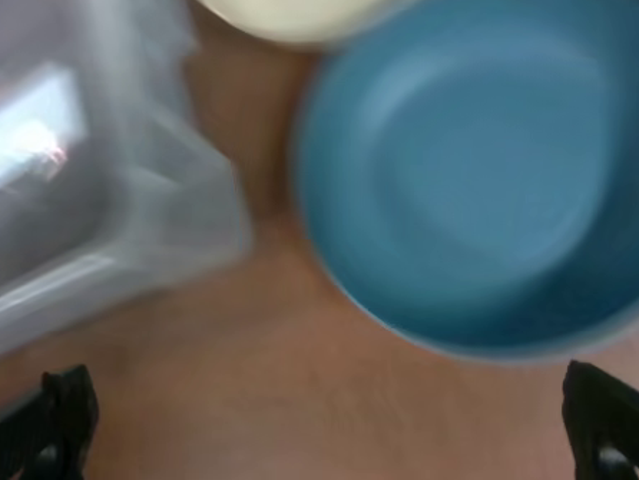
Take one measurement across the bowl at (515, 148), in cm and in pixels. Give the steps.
True size: about 19.3 cm
Edges: (418, 3), (619, 334)
Size in pixels = sqrt((619 - 418)^2 + (334 - 3)^2) = 387 px
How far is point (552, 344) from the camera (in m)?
0.220
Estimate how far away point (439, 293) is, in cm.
26.7
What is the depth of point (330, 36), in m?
0.285
